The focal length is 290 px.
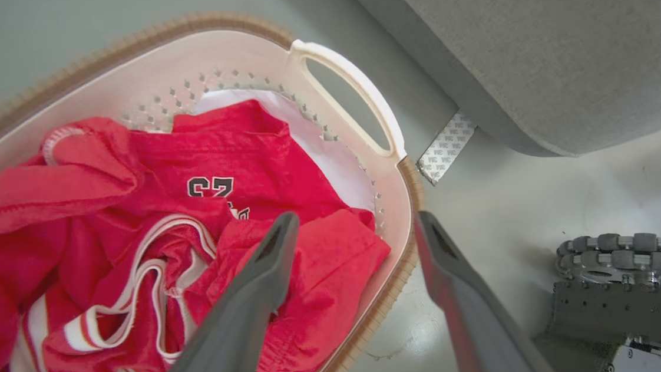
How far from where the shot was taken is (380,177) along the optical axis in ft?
0.777

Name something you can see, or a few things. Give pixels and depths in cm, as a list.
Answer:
- basket (237, 62): 23.7 cm
- seat (561, 49): 23.8 cm

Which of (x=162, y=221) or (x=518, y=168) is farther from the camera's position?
(x=518, y=168)

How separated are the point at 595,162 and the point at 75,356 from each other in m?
0.800

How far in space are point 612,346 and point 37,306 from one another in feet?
1.688

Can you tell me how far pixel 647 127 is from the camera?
0.821 feet

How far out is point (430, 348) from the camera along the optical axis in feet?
1.180

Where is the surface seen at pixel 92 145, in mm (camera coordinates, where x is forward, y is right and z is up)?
(181, -145, 24)

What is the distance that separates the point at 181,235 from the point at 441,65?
315 mm

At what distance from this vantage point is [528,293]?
41.0 cm

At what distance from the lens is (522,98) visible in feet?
0.944

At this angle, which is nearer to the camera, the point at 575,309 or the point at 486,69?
the point at 486,69

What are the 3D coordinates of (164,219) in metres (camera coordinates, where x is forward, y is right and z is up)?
(0.226, -0.127, -0.026)

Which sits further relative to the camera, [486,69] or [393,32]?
[393,32]

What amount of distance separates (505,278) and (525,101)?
0.270m

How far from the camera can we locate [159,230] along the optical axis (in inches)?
8.70

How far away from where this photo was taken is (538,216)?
1.519ft

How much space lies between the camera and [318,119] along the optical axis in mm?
250
